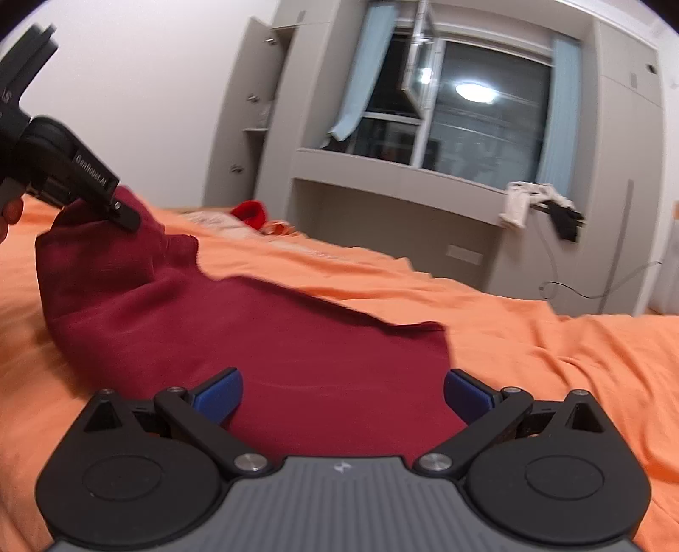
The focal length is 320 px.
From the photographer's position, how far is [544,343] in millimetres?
429

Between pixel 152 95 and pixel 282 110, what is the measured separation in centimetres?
91.1

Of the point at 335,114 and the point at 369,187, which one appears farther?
the point at 335,114

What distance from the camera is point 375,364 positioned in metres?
0.292

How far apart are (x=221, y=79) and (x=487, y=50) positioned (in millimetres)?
2214

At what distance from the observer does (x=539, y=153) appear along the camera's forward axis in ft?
6.767

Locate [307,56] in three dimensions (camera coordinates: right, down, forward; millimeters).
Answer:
(-249, -1683, 1731)

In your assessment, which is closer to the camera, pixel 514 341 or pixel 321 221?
pixel 514 341

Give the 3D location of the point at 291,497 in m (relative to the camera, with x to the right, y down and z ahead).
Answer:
(-0.010, 0.037, 0.049)

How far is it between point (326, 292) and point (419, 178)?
1.467 m

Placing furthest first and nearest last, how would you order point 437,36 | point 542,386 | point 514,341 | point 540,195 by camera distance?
point 437,36 > point 540,195 > point 514,341 > point 542,386

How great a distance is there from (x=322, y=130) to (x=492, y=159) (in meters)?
1.392

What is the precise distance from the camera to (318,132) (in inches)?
79.77

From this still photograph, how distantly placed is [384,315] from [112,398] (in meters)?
0.398

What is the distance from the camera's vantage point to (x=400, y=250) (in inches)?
92.67

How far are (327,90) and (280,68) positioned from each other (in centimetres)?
58.7

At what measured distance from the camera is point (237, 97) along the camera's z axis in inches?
72.86

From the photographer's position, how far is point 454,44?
6.522 feet

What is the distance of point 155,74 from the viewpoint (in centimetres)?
123.1

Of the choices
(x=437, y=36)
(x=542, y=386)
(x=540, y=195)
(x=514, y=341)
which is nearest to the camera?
(x=542, y=386)

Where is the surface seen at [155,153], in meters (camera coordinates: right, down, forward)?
(-1.132, -0.857, 1.502)

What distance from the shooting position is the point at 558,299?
148.7 centimetres

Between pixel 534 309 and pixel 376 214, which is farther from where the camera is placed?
pixel 376 214
